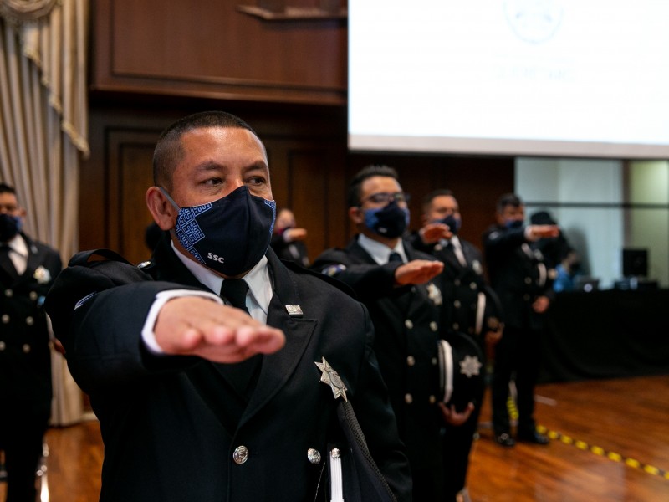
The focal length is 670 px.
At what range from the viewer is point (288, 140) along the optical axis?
630 cm

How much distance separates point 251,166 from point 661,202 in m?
9.21

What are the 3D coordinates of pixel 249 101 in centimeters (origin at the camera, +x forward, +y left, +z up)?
(576, 73, 128)

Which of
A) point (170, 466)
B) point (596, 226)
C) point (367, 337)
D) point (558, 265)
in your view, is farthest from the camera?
point (596, 226)

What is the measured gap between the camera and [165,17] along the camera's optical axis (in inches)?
216

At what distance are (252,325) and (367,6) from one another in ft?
17.0

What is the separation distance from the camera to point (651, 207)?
884 cm

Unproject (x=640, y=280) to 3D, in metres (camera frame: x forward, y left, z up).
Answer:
(7.75, -3.53, -0.34)

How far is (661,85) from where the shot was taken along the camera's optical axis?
6.30m

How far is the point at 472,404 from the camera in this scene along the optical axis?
2967 mm

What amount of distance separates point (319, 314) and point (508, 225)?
4319 mm

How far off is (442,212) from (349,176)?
2.28 m

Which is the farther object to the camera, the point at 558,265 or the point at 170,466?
the point at 558,265

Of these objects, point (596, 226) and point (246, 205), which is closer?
point (246, 205)

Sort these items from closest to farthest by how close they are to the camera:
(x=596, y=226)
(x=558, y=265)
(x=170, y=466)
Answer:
(x=170, y=466), (x=558, y=265), (x=596, y=226)

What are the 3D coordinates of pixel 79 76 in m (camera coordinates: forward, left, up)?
(5.42, 2.05, 1.40)

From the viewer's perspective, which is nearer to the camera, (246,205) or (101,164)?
(246,205)

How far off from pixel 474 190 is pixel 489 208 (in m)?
0.25

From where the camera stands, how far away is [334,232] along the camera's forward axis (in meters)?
6.45

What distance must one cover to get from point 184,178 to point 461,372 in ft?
6.29

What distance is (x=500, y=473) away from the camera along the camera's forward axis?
4.30 metres

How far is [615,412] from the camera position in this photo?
5.88 meters

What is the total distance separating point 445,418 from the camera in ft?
9.51
